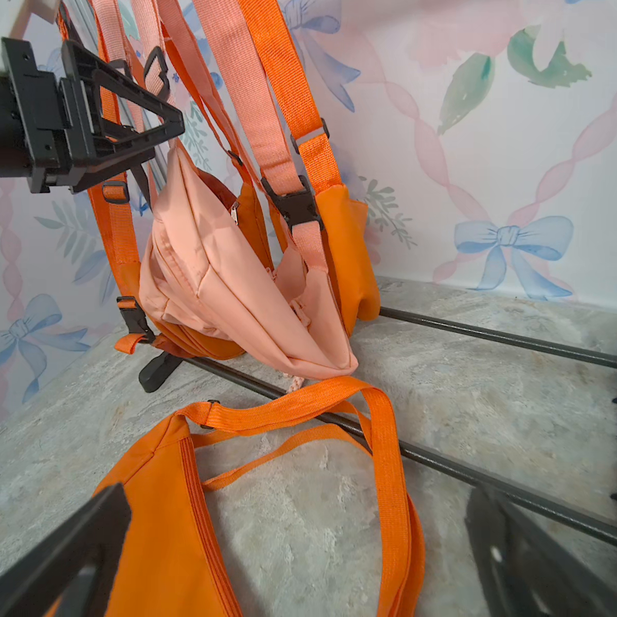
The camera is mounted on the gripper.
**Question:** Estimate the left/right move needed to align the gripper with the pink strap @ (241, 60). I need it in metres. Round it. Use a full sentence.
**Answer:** Seen from the wrist camera, the pink strap @ (241, 60) is offset from the fingertips by 0.06 m to the left.

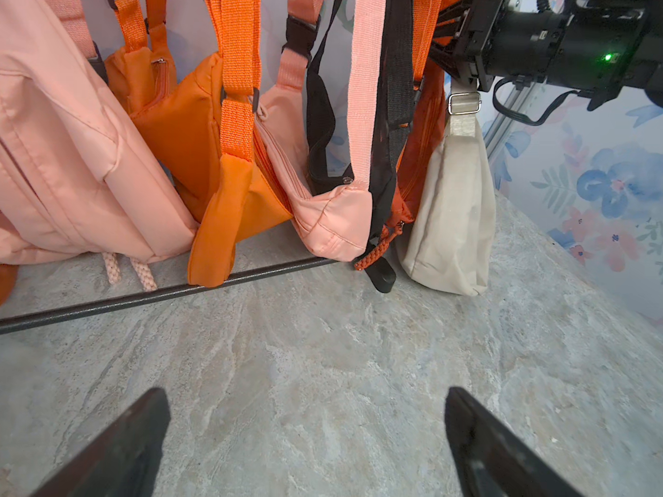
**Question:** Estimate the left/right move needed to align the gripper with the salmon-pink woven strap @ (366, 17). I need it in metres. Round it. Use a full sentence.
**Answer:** Seen from the wrist camera, the salmon-pink woven strap @ (366, 17) is offset from the fingertips by 0.04 m to the right.

